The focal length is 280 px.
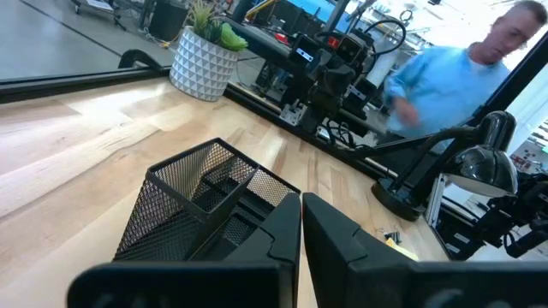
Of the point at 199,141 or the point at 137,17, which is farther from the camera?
the point at 137,17

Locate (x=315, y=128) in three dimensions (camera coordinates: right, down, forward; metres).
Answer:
(0.092, -0.066, 0.659)

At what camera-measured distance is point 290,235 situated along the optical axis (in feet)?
0.229

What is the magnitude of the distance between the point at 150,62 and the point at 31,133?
0.302 metres

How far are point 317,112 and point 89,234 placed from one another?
0.520 meters

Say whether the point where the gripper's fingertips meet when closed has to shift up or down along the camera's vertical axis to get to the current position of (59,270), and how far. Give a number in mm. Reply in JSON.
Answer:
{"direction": "down", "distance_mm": 58}

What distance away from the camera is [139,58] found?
51.3 centimetres

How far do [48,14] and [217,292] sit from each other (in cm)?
327.7

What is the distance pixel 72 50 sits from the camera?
82.34 inches

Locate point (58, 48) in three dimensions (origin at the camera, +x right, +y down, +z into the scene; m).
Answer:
(-1.598, -0.793, 2.010)

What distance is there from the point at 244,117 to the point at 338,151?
0.748 feet

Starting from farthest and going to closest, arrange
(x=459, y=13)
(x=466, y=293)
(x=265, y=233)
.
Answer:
(x=459, y=13), (x=265, y=233), (x=466, y=293)

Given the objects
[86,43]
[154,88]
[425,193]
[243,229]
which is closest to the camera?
[243,229]

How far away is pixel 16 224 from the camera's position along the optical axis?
0.196 meters

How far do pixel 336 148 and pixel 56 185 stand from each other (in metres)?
0.510

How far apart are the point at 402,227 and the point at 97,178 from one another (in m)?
0.463

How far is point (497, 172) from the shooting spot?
1.572 ft

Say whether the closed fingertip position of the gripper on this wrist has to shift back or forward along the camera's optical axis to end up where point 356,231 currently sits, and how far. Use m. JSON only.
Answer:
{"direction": "back", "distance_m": 0.037}

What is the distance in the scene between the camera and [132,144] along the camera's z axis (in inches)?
12.59

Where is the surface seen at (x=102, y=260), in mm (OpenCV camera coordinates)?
(-129, 77, 204)

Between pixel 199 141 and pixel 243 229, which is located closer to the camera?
pixel 243 229

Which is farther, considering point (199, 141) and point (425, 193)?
point (425, 193)

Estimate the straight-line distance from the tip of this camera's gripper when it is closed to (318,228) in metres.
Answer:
0.031

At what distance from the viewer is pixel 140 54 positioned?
1.691 feet

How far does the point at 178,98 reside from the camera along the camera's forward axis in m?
0.471

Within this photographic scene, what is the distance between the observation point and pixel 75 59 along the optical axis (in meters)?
1.994

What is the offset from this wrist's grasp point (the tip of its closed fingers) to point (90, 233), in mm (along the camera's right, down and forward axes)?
(-156, 41, 105)
